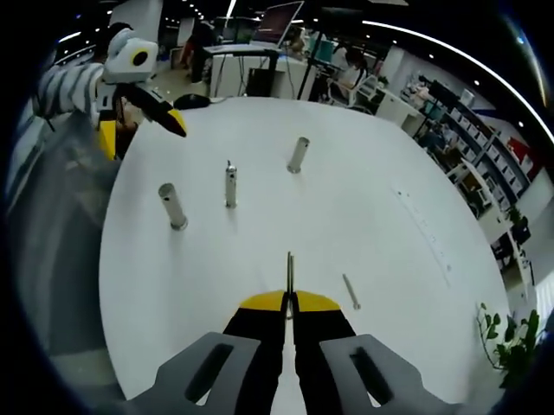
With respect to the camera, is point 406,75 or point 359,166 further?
point 406,75

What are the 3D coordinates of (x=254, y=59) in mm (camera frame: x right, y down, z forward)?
(-313, -1538, 1359)

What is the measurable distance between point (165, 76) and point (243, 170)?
4.79 m

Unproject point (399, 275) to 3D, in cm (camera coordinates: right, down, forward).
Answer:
(18.3, 10.3, 24.2)

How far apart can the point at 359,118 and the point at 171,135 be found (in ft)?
2.25

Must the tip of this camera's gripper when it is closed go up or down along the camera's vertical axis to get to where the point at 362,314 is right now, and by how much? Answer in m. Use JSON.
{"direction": "down", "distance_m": 0.071}

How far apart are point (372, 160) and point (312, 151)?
18.2 centimetres

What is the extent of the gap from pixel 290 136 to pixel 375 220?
0.866ft

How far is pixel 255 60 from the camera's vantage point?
1.38 meters

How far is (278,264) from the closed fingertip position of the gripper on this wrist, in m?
0.09

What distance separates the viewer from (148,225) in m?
0.20

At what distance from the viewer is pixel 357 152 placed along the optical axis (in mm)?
440

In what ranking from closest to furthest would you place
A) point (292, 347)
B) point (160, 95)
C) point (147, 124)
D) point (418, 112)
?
point (292, 347)
point (160, 95)
point (147, 124)
point (418, 112)

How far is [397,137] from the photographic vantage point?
2.214 feet

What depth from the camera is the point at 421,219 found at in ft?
1.14

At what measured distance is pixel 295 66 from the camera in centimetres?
150.7

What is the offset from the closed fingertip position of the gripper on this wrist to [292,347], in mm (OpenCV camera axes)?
(3, 84, 31)

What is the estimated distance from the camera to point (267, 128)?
15.79 inches

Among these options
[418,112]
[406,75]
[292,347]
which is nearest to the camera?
[292,347]

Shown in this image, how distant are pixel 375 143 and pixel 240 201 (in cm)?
49.2

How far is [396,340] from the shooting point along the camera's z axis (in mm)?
175

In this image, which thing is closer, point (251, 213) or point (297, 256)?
point (297, 256)

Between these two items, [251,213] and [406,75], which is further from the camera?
[406,75]

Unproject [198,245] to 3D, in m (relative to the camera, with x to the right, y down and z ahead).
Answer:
(-0.106, 0.042, 0.203)

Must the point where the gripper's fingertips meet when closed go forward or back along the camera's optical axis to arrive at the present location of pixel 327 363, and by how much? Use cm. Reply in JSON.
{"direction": "back", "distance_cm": 8.3}

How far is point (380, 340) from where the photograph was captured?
0.17 m

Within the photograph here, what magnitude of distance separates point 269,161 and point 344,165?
0.547ft
